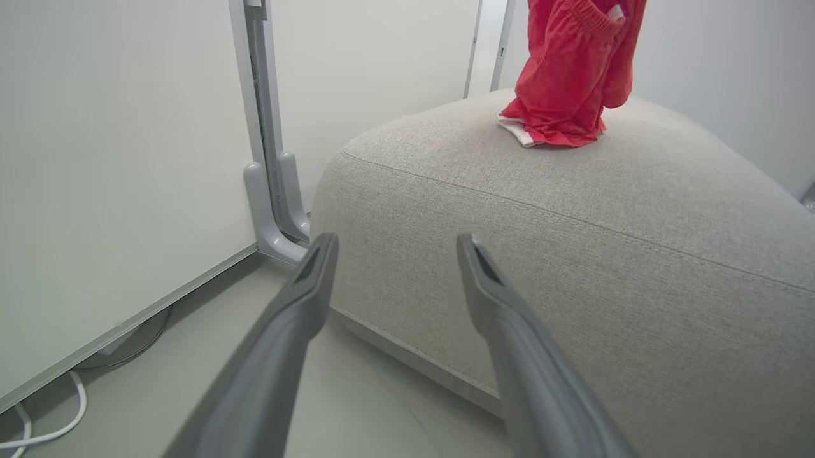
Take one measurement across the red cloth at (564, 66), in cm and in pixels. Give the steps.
True size ≈ 10.3 cm
Edges: (528, 61), (631, 77)
Size in pixels = √((631 − 528)² + (77 − 61)²) = 104 px
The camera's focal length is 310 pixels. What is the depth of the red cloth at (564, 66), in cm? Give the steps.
Distance = focal length × true size / size in pixels = 310 × 10.3 / 104 = 30.7 cm
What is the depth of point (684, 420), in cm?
24.1
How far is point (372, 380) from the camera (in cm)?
47.5
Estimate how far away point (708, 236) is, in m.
0.231
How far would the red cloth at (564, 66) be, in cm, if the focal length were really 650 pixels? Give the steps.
Distance = focal length × true size / size in pixels = 650 × 10.3 / 104 = 64.4 cm
